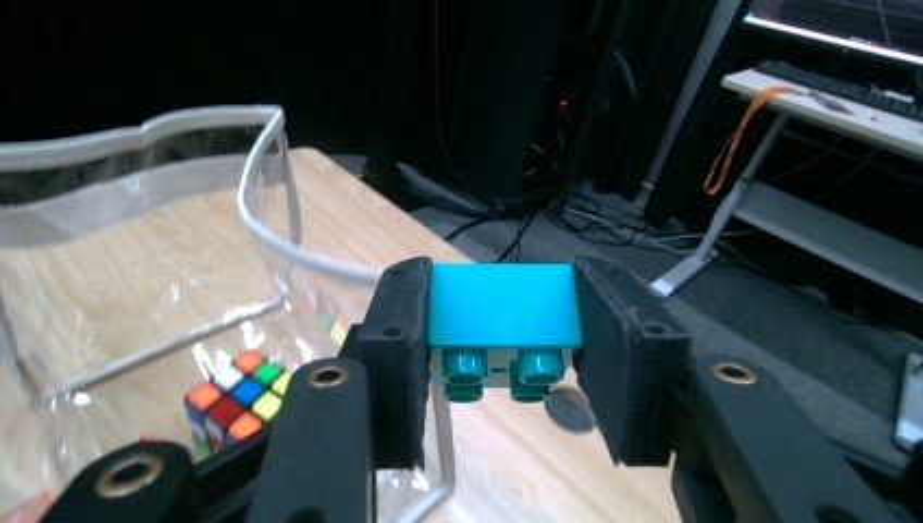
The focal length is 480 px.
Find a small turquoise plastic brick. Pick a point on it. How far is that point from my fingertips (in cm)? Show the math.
Where the fingertips would meet: pixel (498, 289), depth ~ 11.2 cm
Small turquoise plastic brick: pixel (503, 334), depth ~ 9.1 cm
Ahead = object depth - fingertip depth = 9.1 - 11.2 = -2.1 cm
Right of the fingertips ~ -0.1 cm
Down from the fingertips ~ 0.7 cm
Distance = sqrt(ahead**2 + right**2 + down**2) = sqrt((-2.1)**2 + (-0.1)**2 + 0.7**2) = 2.2 cm
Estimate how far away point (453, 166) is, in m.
1.84
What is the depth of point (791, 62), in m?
1.60
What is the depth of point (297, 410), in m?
0.06
